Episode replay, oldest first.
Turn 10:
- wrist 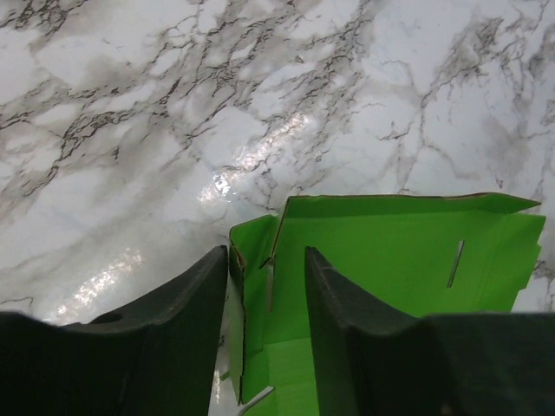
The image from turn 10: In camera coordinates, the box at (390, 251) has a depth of 19.8 cm.
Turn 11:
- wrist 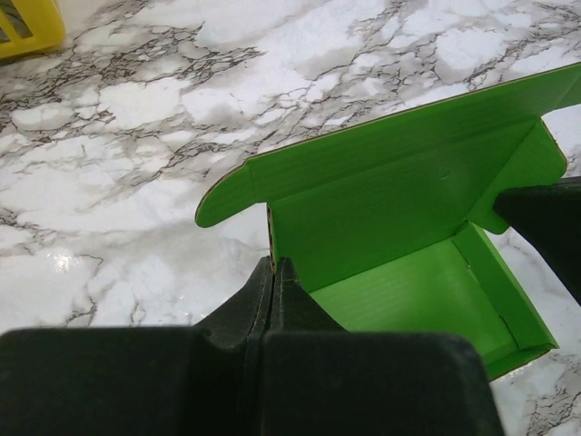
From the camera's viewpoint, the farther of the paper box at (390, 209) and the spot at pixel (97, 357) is the paper box at (390, 209).
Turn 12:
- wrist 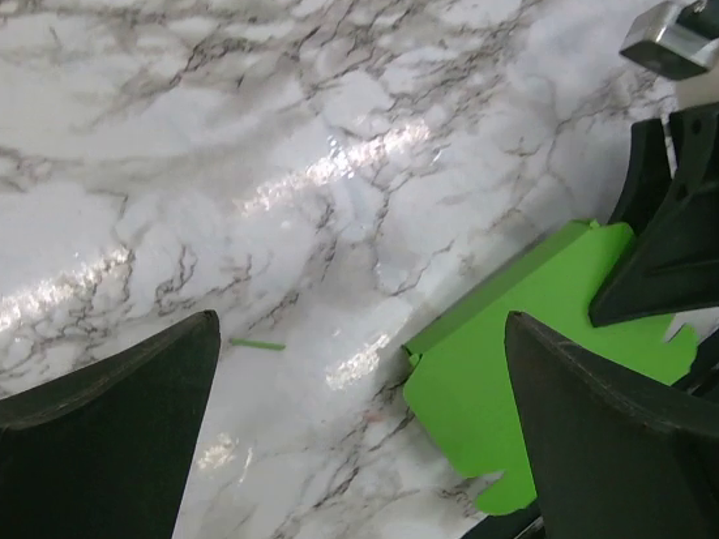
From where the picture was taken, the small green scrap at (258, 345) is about 26.5 cm away.
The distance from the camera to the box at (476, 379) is 27.4 cm.
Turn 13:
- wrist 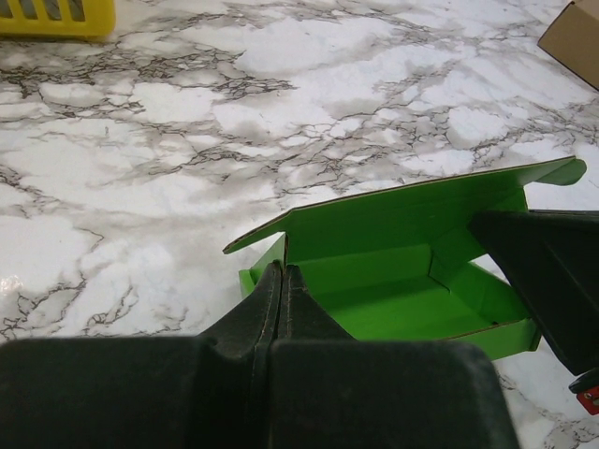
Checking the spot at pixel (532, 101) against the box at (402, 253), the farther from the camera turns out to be the spot at pixel (532, 101).
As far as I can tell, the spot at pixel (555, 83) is 41.3 cm from the camera.
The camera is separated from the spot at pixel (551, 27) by 43.3 cm.
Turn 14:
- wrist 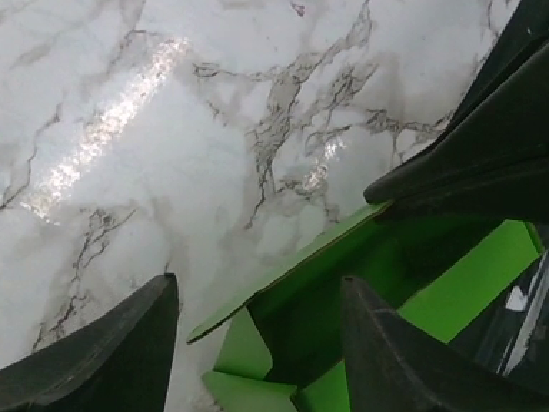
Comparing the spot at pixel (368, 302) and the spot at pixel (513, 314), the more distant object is the spot at pixel (513, 314).
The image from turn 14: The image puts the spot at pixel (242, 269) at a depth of 26.0 cm.
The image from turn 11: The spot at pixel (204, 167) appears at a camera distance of 23.9 cm.
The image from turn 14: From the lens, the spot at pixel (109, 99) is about 25.5 cm away.
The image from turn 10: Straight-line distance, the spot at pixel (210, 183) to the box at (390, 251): 11.2 cm.
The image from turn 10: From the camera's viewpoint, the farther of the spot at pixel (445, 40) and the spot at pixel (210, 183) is the spot at pixel (445, 40).
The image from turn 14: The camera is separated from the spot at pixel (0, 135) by 23.4 cm.
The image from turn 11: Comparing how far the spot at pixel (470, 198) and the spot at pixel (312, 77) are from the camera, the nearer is the spot at pixel (470, 198).
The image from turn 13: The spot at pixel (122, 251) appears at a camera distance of 20.6 cm.
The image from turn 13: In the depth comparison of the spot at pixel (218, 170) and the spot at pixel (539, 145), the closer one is the spot at pixel (218, 170).
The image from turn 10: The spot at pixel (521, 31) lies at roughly 30.3 cm from the camera.
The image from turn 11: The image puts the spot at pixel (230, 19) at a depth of 29.0 cm.
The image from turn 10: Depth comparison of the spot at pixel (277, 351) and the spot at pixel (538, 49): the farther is the spot at pixel (538, 49).
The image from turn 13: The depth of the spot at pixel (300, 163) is 26.8 cm.
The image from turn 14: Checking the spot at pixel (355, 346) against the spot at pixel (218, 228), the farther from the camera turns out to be the spot at pixel (218, 228).
